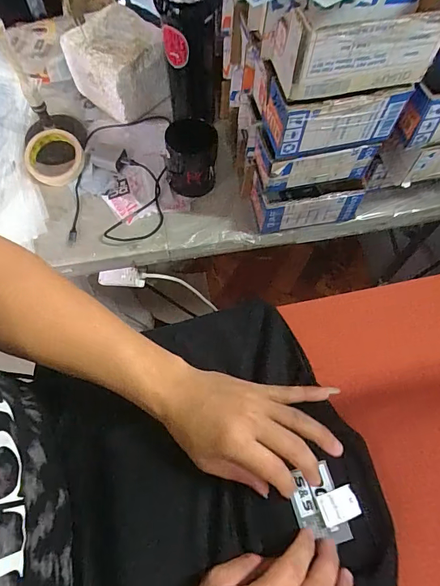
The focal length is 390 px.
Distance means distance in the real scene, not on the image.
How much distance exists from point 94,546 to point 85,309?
219mm

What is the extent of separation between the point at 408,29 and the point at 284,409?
363mm

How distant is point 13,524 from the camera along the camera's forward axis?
252 millimetres

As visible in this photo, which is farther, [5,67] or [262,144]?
[5,67]

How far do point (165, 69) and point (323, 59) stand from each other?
1.316 ft

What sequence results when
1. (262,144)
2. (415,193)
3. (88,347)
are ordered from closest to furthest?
(88,347)
(262,144)
(415,193)

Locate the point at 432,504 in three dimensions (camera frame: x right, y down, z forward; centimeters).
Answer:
(20.2, 20.1, 37.4)

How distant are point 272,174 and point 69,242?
34.5 centimetres

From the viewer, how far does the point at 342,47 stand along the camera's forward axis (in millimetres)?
370

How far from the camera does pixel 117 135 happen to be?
0.73 meters

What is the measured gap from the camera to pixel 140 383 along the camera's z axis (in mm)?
344

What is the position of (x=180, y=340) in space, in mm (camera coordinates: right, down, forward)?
(-43, 51, 427)

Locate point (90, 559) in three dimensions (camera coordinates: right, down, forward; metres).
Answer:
(-0.118, 0.242, 0.355)

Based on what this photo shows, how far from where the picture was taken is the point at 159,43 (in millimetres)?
644

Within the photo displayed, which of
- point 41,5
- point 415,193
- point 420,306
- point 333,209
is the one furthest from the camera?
point 41,5

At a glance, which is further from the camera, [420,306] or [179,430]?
[420,306]

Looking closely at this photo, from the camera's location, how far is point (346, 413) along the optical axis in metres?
0.40

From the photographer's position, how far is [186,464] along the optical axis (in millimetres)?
387

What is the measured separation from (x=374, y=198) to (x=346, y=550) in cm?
52.3

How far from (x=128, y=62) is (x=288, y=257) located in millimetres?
926

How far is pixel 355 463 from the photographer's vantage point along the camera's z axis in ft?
1.19

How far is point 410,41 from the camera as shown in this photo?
1.237 ft

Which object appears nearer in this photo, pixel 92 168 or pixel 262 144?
pixel 262 144
